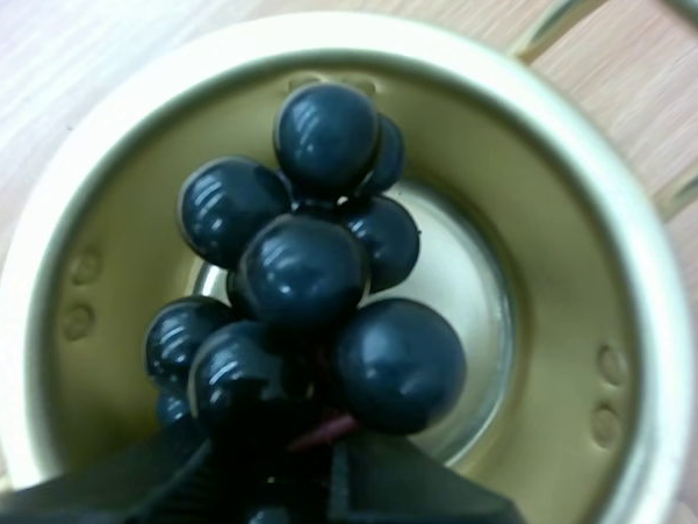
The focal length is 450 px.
Point (143, 87) sits 4.6 inches from the camera.
Point (14, 431) sits 4.3 inches from the camera.
Point (416, 173) sits 6.3 inches from the camera.
Point (65, 15) sits 7.5 inches from the camera.
Point (170, 280) sits 6.3 inches from the camera.
